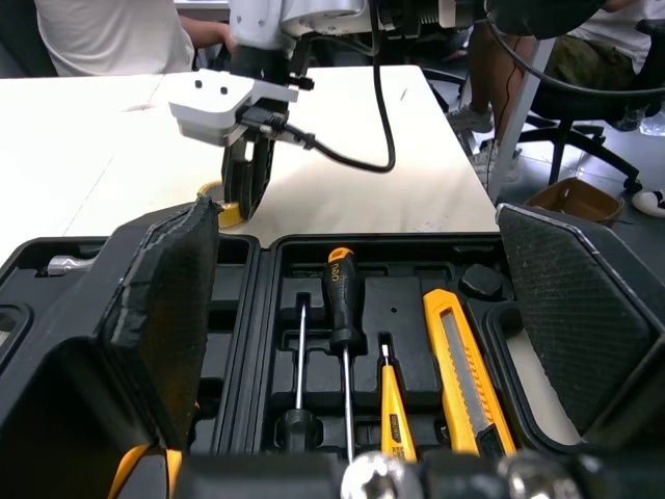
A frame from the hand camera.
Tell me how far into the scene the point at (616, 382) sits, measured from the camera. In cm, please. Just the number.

6.2

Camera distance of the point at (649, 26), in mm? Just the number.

1109

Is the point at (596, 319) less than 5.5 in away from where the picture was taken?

yes

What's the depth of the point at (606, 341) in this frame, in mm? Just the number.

63

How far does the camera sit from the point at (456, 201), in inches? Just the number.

16.6

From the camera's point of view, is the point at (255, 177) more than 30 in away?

no

